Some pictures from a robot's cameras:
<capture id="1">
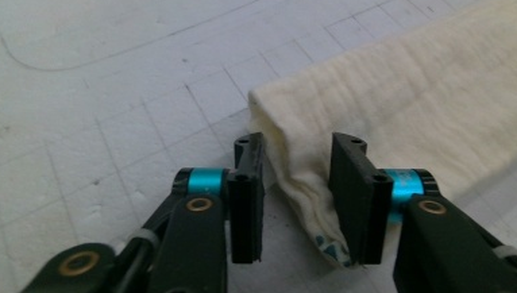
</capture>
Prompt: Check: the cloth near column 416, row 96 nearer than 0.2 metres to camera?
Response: yep

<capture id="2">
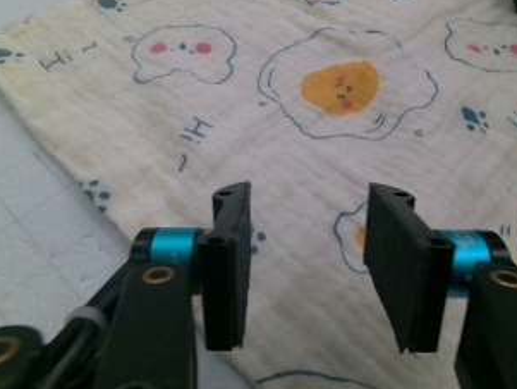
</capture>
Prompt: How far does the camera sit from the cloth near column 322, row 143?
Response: 0.163 metres

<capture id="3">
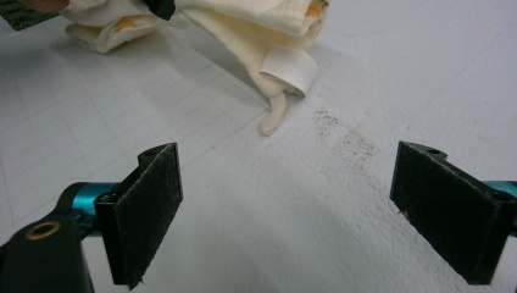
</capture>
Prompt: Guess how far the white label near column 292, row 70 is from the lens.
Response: 0.184 metres

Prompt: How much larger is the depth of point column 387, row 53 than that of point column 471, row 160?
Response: 0.066 metres

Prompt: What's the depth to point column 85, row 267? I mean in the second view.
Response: 0.128 metres

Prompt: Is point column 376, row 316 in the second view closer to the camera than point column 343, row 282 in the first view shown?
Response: nope

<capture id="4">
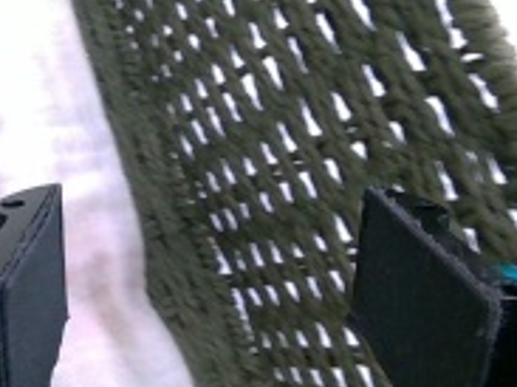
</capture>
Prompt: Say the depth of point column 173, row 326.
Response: 0.193 metres

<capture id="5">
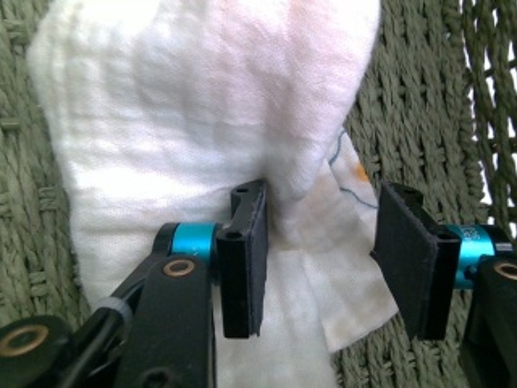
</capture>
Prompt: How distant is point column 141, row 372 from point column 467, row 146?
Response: 0.139 metres

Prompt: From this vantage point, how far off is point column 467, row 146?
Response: 0.134 metres

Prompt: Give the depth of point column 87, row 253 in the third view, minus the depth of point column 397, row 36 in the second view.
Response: -0.074 metres

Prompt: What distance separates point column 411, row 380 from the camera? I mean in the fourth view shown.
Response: 0.090 metres

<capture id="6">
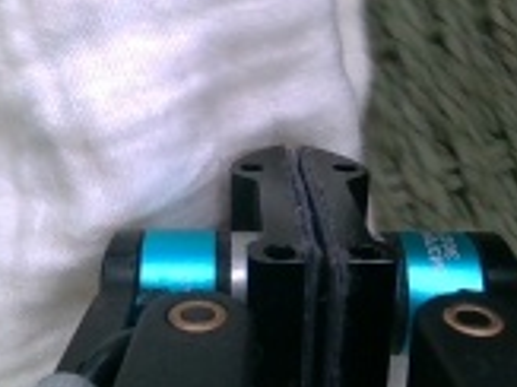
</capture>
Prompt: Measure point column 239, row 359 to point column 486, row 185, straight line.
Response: 0.078 metres

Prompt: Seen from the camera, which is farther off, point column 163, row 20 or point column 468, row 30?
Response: point column 468, row 30

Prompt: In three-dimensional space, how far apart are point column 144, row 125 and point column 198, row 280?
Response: 0.026 metres

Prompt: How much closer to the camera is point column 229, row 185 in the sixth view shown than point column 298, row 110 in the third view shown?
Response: 0.090 metres

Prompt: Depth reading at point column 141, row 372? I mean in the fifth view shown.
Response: 0.049 metres

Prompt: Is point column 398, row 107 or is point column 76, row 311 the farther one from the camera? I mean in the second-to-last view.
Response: point column 398, row 107

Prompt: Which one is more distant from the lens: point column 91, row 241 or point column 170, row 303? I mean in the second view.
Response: point column 91, row 241

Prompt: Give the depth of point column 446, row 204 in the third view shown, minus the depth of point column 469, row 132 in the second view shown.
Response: -0.099 metres

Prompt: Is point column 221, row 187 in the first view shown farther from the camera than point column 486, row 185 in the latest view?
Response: nope

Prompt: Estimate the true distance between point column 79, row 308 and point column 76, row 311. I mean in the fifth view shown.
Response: 0.002 metres

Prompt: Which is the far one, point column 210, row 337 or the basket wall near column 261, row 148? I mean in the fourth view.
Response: point column 210, row 337

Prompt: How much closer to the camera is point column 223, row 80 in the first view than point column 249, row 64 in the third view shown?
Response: 0.054 metres

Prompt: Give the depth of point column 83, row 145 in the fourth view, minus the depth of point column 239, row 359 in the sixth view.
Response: 0.092 metres

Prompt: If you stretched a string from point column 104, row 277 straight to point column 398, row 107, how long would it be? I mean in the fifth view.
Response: 0.110 metres

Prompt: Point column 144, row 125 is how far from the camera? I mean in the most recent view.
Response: 0.095 metres

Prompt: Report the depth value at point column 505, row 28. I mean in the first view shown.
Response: 0.150 metres

